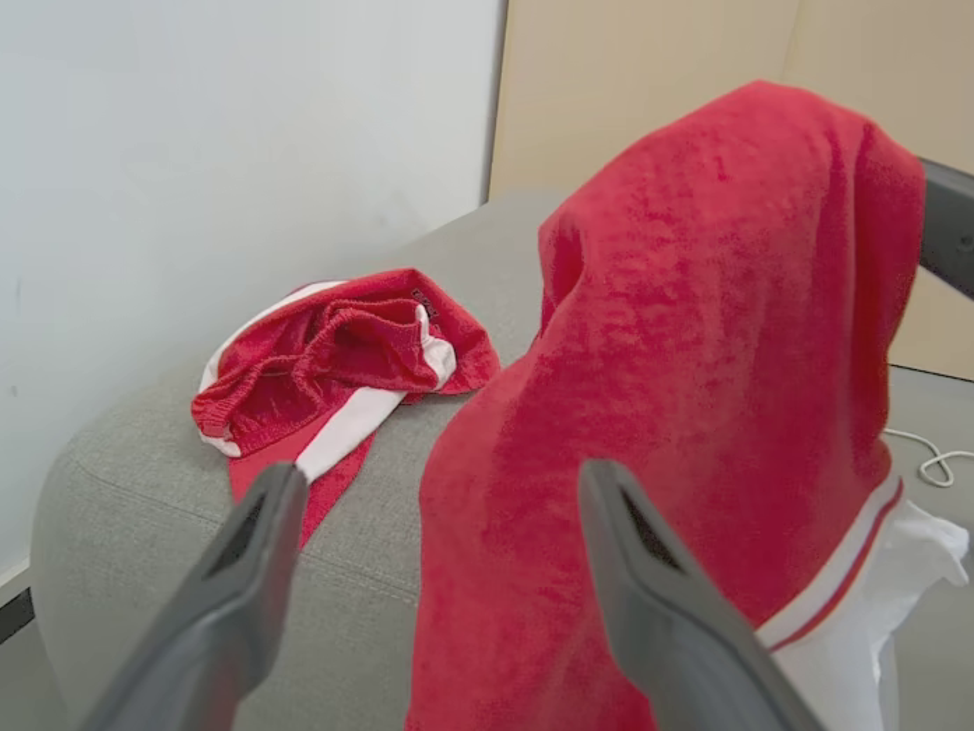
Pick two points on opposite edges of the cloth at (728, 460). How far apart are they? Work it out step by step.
Actual span ≈ 14.4 cm
Endpoints: (438, 441), (892, 471)
Span in pixels = √((892 − 438)² + (471 − 441)²) = 455 px
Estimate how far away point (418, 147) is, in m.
1.274
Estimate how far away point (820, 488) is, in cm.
20.6
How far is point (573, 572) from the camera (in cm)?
21.2
